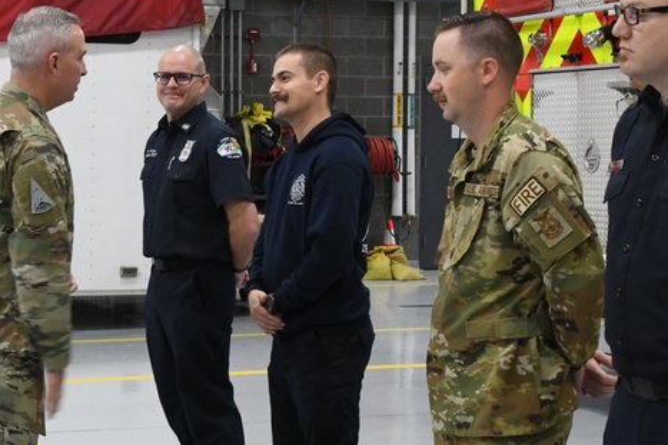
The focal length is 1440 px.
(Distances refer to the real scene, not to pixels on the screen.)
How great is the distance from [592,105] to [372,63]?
9561mm

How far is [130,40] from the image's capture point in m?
12.2

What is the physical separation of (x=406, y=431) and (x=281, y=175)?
13.1 feet

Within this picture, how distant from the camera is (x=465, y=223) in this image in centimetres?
396

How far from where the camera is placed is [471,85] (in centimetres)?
406

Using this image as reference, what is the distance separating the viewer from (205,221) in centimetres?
630

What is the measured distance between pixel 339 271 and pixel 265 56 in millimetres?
12829

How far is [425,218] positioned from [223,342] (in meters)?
12.2

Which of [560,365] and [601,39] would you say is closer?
[560,365]

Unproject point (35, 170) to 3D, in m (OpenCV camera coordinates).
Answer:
(-1.00, -0.17, 4.74)

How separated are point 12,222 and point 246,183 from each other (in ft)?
5.08

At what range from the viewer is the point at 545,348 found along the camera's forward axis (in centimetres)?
386

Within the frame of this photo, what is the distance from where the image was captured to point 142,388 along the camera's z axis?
400 inches

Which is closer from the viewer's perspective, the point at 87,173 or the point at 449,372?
the point at 449,372

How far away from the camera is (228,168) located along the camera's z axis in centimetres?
621

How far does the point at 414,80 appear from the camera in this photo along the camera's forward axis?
1828cm

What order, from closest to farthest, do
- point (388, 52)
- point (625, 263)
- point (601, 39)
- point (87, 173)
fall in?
point (625, 263) → point (601, 39) → point (87, 173) → point (388, 52)

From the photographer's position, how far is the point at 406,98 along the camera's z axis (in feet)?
59.5

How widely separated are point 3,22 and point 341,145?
23.9ft

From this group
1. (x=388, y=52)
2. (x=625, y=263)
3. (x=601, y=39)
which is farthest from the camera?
(x=388, y=52)

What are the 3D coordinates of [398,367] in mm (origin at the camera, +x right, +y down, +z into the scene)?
(499, 1126, 11251)

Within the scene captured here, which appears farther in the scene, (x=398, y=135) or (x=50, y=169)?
(x=398, y=135)

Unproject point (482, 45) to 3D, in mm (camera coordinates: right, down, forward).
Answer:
(412, -494, 4062)
